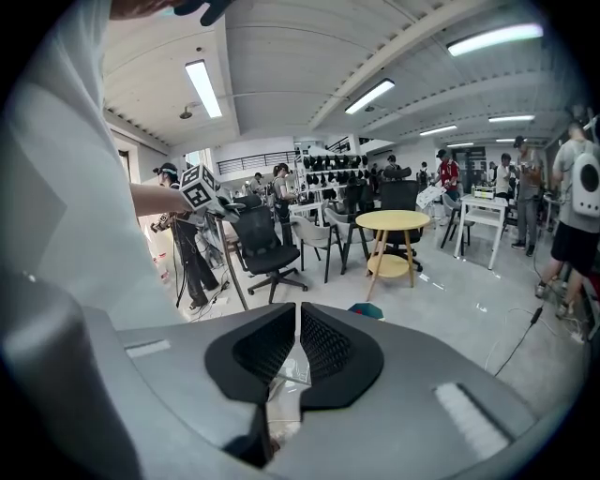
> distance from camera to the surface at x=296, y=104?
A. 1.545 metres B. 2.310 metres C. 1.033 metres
B. 2.310 metres
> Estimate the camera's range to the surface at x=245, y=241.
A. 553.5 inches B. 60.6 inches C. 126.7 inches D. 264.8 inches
B. 60.6 inches
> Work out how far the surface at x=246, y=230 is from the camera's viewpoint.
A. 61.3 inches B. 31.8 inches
A. 61.3 inches
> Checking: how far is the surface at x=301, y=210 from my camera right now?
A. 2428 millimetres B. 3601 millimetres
A. 2428 millimetres
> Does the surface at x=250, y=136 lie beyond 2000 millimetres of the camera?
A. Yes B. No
A. Yes
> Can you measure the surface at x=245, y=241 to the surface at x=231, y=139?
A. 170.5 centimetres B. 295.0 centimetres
B. 295.0 centimetres
